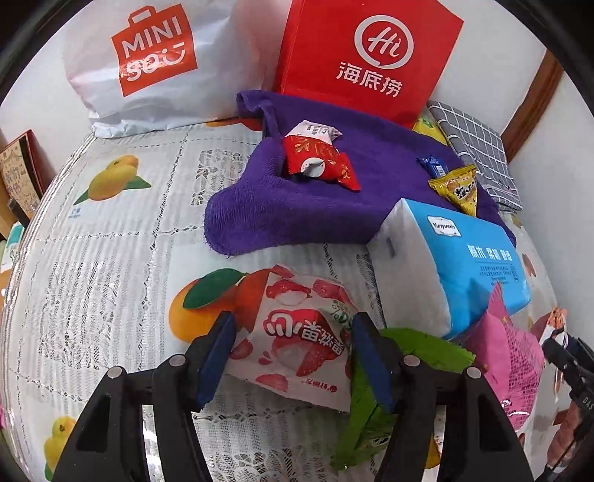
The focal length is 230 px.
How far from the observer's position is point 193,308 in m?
0.120

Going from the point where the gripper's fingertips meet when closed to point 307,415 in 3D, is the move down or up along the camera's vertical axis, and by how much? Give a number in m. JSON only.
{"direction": "down", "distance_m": 0.051}

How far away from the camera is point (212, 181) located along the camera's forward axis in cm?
17.5

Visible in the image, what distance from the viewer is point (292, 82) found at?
0.751 ft

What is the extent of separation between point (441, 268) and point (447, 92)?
1.652 feet

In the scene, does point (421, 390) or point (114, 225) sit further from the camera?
point (114, 225)

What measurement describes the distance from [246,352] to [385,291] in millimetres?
98

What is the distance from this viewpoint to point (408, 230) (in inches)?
4.85

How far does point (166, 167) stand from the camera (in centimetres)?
17.7

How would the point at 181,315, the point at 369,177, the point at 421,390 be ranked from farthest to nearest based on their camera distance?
1. the point at 369,177
2. the point at 181,315
3. the point at 421,390

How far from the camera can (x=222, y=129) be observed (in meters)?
0.226

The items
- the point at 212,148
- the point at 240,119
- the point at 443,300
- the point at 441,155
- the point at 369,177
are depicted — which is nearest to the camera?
the point at 443,300

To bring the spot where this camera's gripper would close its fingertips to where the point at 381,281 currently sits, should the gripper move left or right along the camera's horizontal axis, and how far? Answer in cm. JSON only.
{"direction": "right", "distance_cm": 6.2}

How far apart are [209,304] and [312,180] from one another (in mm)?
129

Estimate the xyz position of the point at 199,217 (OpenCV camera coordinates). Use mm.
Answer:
(-67, -29, 154)

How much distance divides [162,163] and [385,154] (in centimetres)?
26.9

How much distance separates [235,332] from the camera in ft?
0.361

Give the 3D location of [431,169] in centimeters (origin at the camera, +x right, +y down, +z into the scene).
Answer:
(20.0, -12.7, 26.8)

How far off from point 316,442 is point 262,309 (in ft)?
0.273

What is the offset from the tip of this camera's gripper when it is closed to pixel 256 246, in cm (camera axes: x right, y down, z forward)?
(-2.4, -4.2, 1.7)

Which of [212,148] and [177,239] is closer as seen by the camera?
[177,239]

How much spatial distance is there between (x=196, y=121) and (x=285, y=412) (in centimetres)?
30.1

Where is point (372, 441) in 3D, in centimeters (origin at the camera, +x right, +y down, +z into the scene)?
(3.9, 8.9, 7.9)

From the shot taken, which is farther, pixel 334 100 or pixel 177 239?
pixel 334 100

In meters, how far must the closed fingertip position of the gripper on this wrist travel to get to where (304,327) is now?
0.023

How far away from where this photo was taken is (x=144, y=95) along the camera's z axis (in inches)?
6.27

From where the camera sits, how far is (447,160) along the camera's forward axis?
293 millimetres
